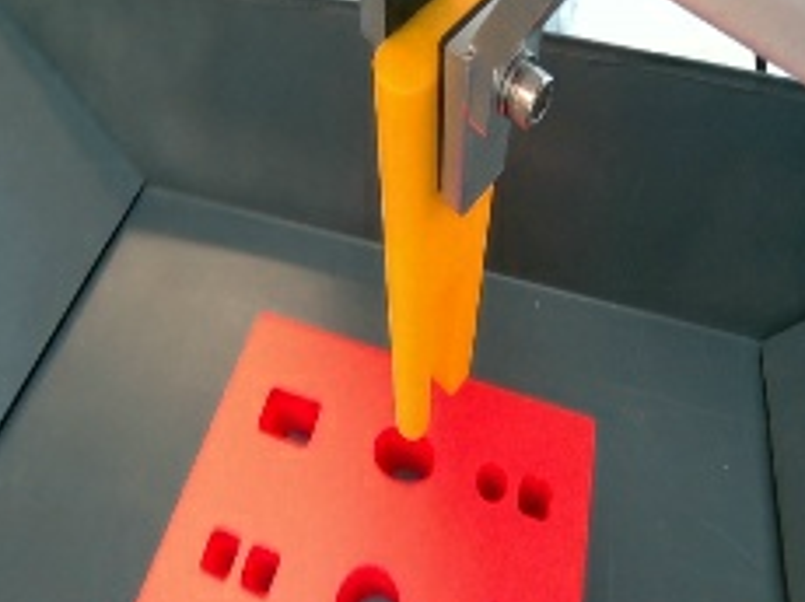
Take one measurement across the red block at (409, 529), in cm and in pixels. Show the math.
Actual size: about 23.3 cm
Opposite edges: (177, 511), (585, 543)
Size in pixels = sqrt((585 - 177)^2 + (543 - 511)^2) = 409 px
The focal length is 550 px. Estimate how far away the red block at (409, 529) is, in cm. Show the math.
Depth = focal length * actual size / size in pixels = 550 * 23.3 / 409 = 31.3 cm
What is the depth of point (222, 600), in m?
0.292
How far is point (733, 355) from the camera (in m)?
0.409
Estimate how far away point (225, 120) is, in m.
0.442
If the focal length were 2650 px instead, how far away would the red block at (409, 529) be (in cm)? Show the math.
Depth = focal length * actual size / size in pixels = 2650 * 23.3 / 409 = 151.0 cm
